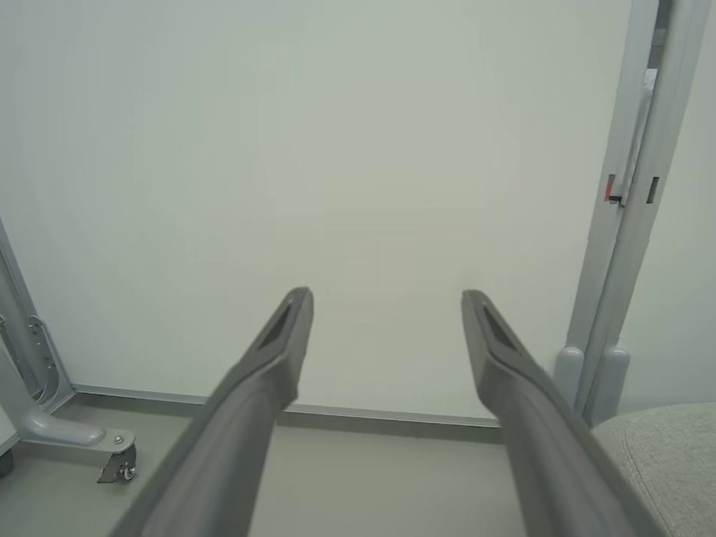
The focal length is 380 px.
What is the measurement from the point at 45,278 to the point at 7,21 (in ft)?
1.375

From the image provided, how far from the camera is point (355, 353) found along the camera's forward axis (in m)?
0.653

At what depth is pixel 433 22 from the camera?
0.461 metres

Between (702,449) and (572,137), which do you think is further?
(572,137)

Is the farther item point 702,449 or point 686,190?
point 686,190

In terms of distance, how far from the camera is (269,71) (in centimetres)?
51.4

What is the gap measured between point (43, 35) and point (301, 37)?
37.6 centimetres

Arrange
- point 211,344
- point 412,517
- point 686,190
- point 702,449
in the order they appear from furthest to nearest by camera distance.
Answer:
point 211,344, point 412,517, point 686,190, point 702,449

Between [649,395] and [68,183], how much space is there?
102.3 cm

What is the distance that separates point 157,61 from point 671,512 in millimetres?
726

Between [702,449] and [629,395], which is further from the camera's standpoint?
[629,395]

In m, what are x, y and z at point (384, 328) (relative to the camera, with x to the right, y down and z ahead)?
(0.044, 0.101, 0.625)

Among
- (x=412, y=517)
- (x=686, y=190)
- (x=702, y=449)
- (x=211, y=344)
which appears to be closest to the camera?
(x=702, y=449)

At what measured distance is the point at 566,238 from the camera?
521 mm

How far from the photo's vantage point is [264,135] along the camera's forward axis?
0.546 meters

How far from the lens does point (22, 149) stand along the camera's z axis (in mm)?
623

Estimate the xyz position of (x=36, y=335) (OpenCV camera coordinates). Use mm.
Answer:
(-657, 136, 764)

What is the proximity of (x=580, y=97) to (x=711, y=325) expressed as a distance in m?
0.396

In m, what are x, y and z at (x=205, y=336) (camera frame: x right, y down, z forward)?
(-0.284, 0.126, 0.698)

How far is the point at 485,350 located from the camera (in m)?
0.083

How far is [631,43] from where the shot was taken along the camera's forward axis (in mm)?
431

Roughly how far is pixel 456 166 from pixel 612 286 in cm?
28.9

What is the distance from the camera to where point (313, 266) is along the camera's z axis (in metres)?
0.607
